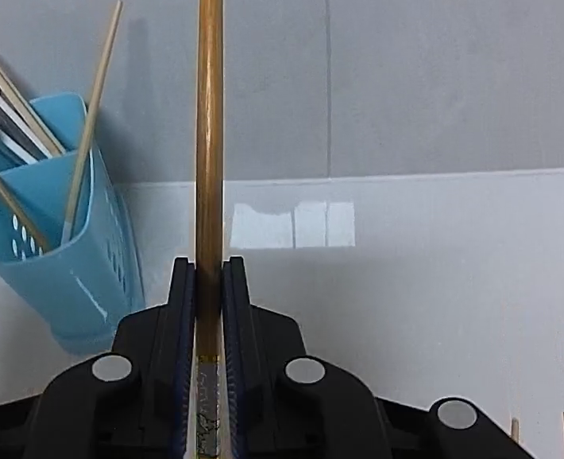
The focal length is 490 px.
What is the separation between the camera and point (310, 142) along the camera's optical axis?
41.6cm

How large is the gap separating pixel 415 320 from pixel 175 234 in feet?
0.710

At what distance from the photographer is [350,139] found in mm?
414

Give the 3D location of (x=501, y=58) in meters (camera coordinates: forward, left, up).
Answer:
(0.343, -0.178, 0.126)

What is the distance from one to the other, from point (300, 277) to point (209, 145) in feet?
0.918

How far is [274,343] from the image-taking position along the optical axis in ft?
0.315

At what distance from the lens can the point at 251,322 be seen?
0.100 meters

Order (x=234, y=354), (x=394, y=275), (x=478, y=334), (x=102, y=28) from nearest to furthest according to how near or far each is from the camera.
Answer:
1. (x=234, y=354)
2. (x=102, y=28)
3. (x=478, y=334)
4. (x=394, y=275)

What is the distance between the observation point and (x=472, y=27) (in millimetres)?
322

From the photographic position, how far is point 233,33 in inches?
13.03

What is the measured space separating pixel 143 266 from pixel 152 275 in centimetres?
1.4

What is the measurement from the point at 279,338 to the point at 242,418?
23 mm

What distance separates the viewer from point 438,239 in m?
0.408

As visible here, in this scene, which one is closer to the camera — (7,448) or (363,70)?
(7,448)

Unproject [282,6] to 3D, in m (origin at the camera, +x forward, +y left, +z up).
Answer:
(0.313, -0.003, 0.152)

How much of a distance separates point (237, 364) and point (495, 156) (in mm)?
407

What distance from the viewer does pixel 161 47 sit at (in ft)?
1.113

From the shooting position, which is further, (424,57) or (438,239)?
(438,239)

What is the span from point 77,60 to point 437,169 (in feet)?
1.089

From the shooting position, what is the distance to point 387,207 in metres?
0.430

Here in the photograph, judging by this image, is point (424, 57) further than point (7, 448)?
Yes

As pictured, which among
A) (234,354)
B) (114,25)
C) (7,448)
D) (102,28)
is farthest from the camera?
(102,28)

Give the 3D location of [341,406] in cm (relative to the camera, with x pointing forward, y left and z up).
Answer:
(7.7, -1.0, -2.9)
